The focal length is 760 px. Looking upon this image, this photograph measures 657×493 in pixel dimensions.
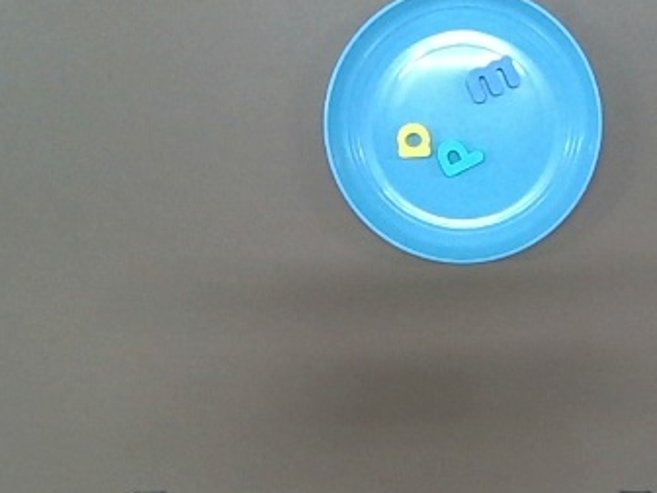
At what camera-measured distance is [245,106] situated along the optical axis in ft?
1.880

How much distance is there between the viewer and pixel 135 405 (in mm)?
630

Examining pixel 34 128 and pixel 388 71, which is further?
pixel 34 128

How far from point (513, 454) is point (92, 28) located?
453 mm

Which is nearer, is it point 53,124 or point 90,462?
point 53,124

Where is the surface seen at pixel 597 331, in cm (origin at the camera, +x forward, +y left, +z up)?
(55.9, -20.5, -6.5)

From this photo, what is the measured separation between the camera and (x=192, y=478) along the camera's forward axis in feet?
2.077

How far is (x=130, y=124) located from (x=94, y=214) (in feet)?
0.245

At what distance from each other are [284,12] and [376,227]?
17.0cm

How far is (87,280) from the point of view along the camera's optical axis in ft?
2.027

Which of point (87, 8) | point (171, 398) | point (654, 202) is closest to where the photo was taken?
point (654, 202)

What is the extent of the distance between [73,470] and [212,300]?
185 millimetres

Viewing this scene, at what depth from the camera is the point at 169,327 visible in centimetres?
61.3

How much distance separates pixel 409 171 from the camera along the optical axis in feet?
1.823

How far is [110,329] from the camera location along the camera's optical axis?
0.622 m

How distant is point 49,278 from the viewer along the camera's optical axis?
2.042 ft

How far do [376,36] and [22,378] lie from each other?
15.21 inches

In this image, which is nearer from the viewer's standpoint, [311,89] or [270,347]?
[311,89]

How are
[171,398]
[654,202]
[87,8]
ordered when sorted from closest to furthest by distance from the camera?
[654,202] < [87,8] < [171,398]

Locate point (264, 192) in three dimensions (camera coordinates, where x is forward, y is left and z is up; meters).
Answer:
(0.582, 0.046, 0.041)

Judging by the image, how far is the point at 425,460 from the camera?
0.599 meters

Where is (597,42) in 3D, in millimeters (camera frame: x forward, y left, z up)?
(522, -194, 148)

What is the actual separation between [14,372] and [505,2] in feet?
1.550
